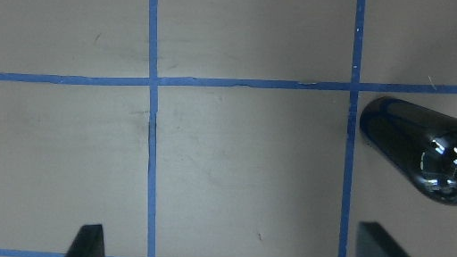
Query: I need to know whether the bottle at <431, 145> is less than 10 centimeters from the hand's fingertips. True or false?
Result: False
